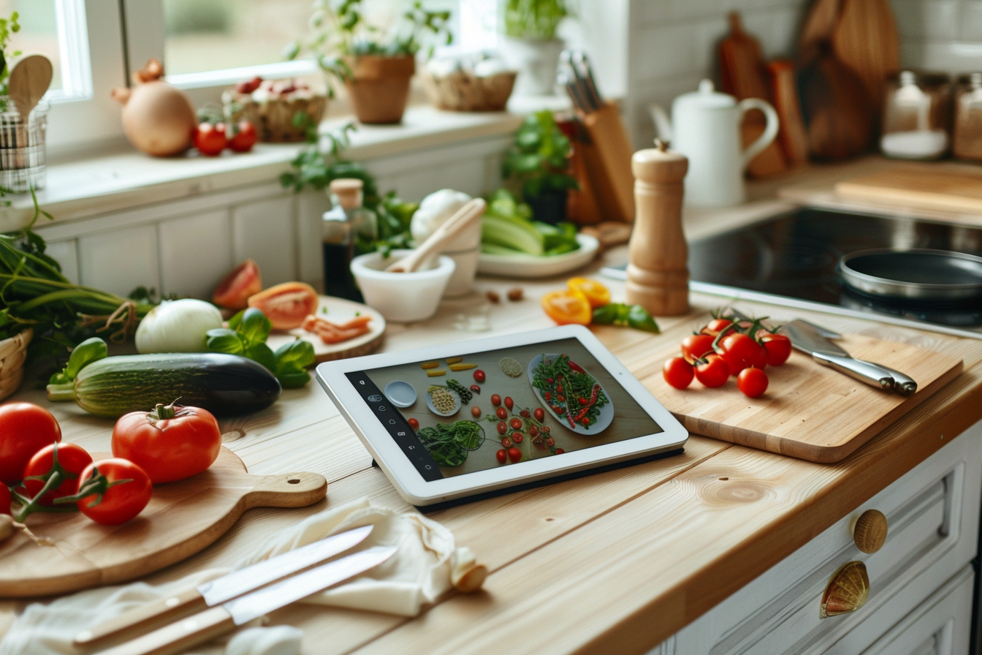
i need the depth for the white tablet -> That's 1.18 metres.
Find the depth of the cucumber. -> It's about 1.24 metres away.
camera to the wooden pepper mill distance pls -> Maybe 1.48 metres.
Relative to the camera, is the white teapot nearer than the chef's knife @ (228, 584)? -> No.
What's the distance to pixel (445, 466) from the camera position? -> The depth is 1.14 metres.
Distance, the wooden pepper mill @ (658, 233) to the white teapot @ (713, 142)? -> About 0.50 metres apart.
Depth reading at pixel (291, 248)? -> About 1.62 metres from the camera.
